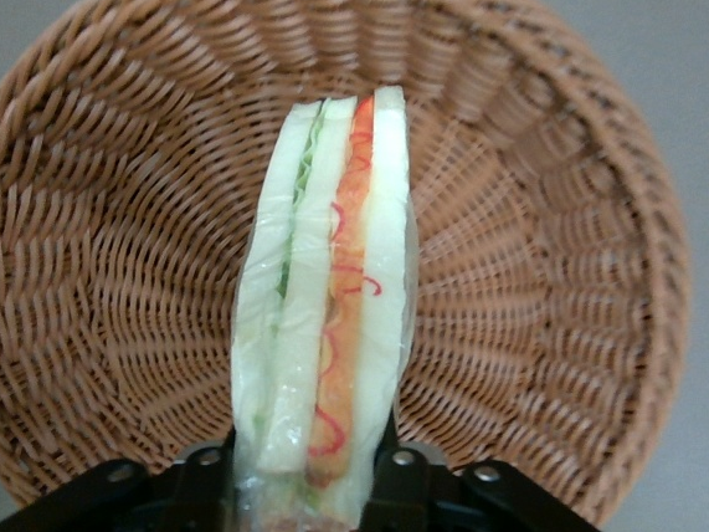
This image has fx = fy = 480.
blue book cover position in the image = no blue book cover in view
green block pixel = green block not found
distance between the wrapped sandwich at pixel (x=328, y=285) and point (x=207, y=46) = 11.1 centimetres
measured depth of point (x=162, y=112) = 20.4 centimetres
